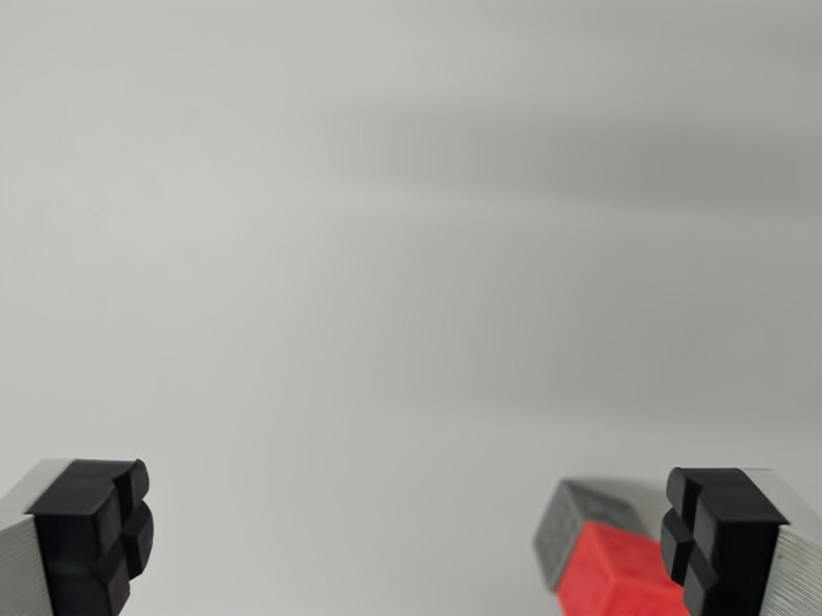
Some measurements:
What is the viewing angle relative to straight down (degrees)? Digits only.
14

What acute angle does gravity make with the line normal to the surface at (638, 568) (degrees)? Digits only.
88

